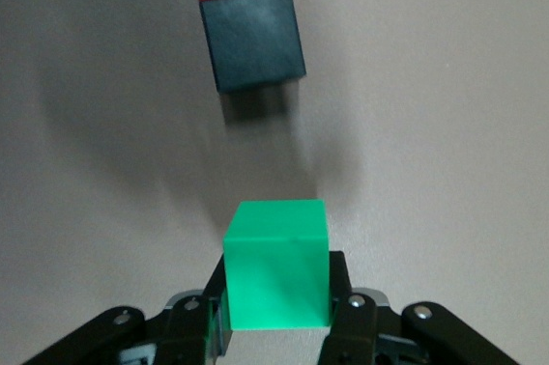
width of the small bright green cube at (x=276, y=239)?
34 mm
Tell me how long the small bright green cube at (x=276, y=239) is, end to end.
48 mm
